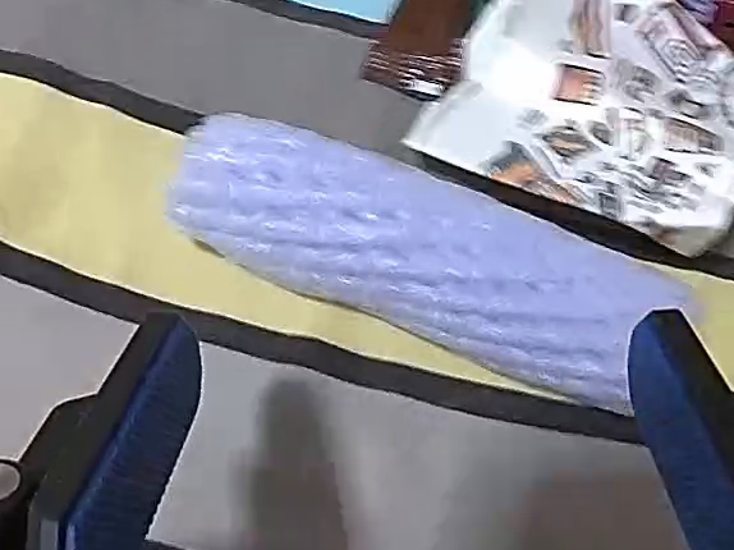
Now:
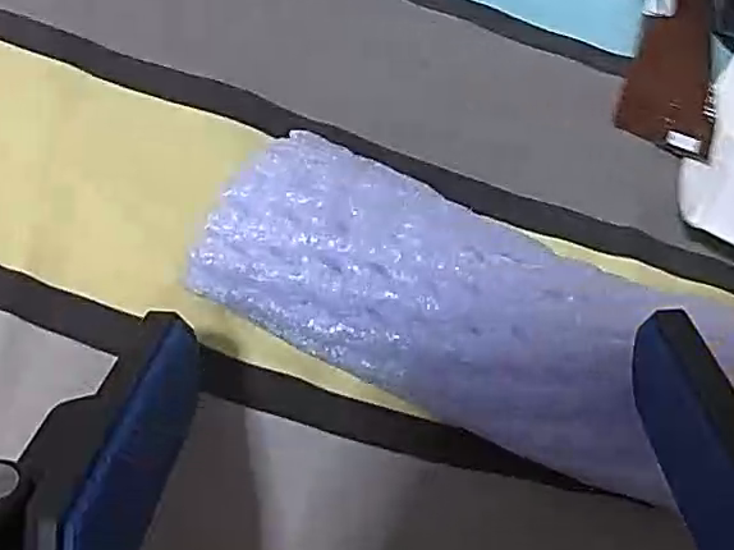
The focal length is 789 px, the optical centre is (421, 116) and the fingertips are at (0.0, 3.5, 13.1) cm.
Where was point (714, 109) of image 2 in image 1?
[460, 59]
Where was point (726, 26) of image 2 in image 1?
out of view
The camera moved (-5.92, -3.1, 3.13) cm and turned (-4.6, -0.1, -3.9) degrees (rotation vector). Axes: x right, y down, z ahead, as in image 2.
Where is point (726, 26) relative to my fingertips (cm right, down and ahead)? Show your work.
Match in image 1: out of view, so can't triangulate
Estimated depth ≈ 20.5 cm
Right of the camera ≈ 8.4 cm
Down from the camera ≈ -2.5 cm
From the fingertips = (right, down, depth) - fingertips = (8.4, -2.5, 20.5) - (0.0, 3.5, 13.1) = (8.4, -6.0, 7.4) cm
Between the fingers? no
